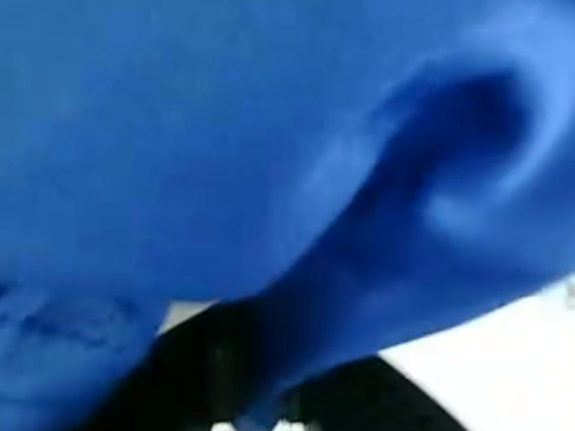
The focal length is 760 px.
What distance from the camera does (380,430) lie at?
10.0 cm

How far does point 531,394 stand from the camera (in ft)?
0.615

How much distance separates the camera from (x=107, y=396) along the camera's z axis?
0.105m

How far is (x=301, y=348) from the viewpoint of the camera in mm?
113

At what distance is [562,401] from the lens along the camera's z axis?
193 millimetres

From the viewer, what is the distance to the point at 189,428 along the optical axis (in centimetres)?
10.3

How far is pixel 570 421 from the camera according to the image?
7.88 inches

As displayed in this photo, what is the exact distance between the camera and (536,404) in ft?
0.627

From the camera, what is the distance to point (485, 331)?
16.8 cm
